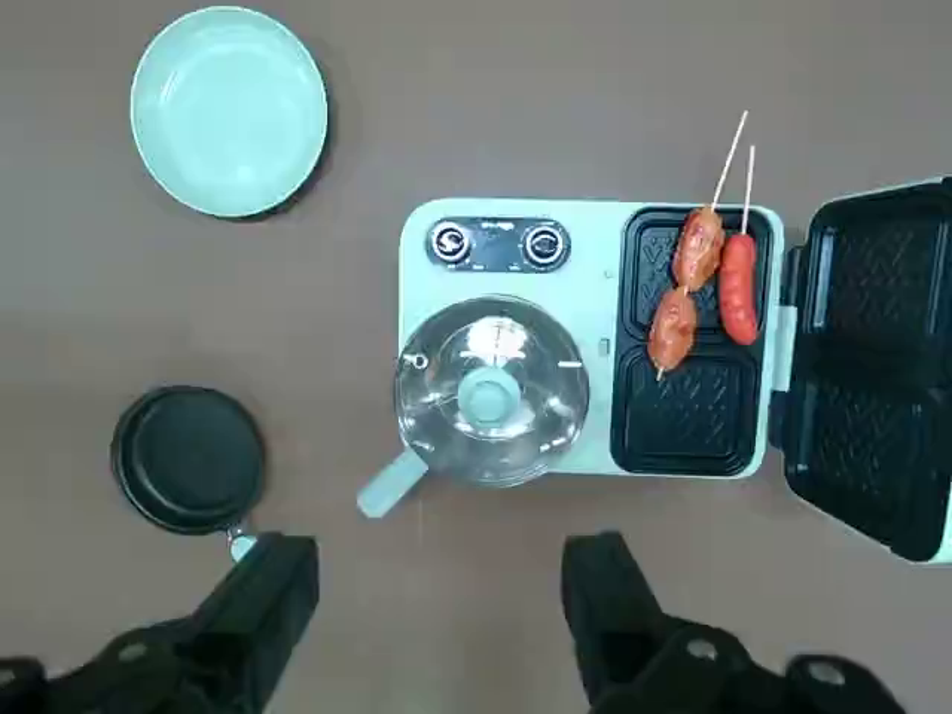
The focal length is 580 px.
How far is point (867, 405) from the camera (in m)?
0.434
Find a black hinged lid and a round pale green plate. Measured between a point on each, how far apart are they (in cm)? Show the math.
Black hinged lid: at (870, 372), depth ≈ 43.1 cm
Round pale green plate: at (228, 110), depth ≈ 57.5 cm
Offset in the image plane ≈ 60.8 cm
Depth offset = 57.5 - 43.1 = 14.4 cm
Distance = √(offset in the image plane² + depth offset²) = √(60.8² + 14.4²) = 62.5 cm
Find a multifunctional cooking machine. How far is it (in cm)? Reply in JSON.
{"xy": [595, 225], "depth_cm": 52.6}
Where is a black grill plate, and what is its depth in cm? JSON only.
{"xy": [692, 417], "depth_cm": 54.7}
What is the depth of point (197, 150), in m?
0.581
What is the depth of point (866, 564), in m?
0.603
